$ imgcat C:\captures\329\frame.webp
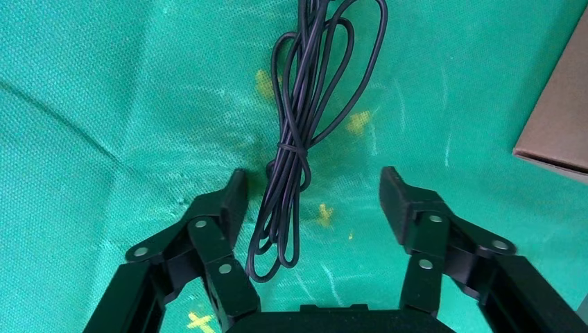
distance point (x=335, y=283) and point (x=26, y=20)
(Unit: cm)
about 20.2 cm
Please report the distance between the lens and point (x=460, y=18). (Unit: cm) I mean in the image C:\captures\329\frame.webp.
about 16.4 cm
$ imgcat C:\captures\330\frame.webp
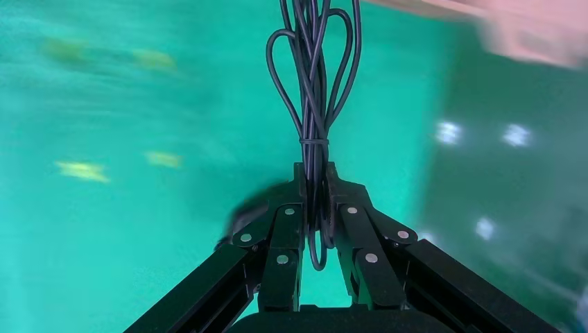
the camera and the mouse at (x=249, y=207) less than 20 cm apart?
no
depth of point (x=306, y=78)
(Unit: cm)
about 12.8 cm
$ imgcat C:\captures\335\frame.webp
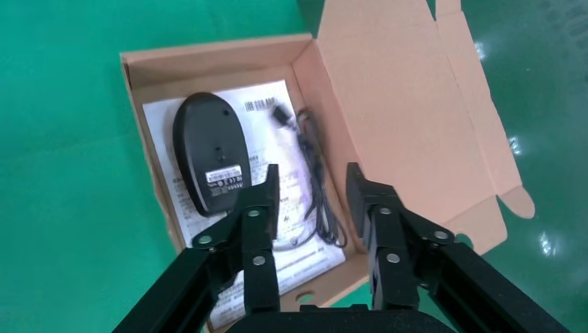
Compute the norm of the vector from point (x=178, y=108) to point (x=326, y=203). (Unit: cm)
about 17.0 cm
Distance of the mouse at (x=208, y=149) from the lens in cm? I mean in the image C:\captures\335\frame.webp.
about 24.4 cm
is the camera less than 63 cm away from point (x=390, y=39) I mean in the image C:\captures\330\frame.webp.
yes
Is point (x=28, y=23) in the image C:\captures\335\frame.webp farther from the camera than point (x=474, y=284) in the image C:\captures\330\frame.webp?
yes
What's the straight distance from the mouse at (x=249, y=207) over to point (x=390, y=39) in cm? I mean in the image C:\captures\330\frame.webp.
about 21.7 cm
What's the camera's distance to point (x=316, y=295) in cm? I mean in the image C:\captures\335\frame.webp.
about 28.1 cm
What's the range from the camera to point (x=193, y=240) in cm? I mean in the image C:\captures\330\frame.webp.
about 27.0 cm
